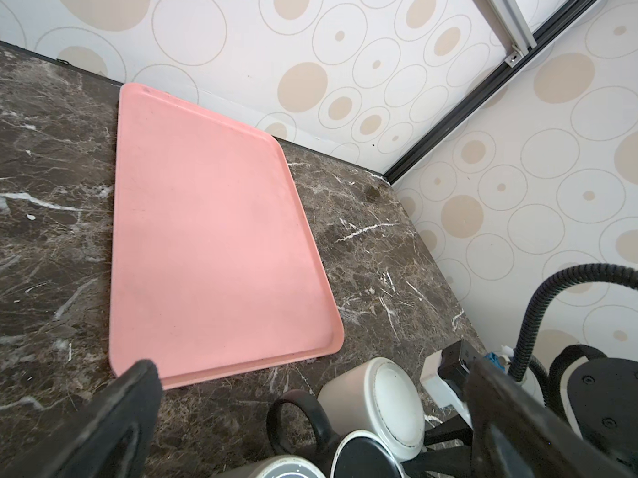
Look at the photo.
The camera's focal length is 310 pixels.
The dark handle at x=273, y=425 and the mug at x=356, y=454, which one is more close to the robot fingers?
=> In the comparison of the dark handle at x=273, y=425 and the mug at x=356, y=454, the gripper's nearest is the mug.
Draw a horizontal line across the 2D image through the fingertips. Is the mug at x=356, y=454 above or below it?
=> The mug at x=356, y=454 appears below the fingertips in the 2D image.
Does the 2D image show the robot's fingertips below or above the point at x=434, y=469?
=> In the 2D image, the robot's fingertips are above the point at x=434, y=469.
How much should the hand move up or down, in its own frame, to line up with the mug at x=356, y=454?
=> The up/down offset of the mug at x=356, y=454 from the tool axis, in gripper coordinates, is 166 mm down.
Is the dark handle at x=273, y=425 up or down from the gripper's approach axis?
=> To aim directly at the dark handle at x=273, y=425, the end effector must shift, in its own frame, down.
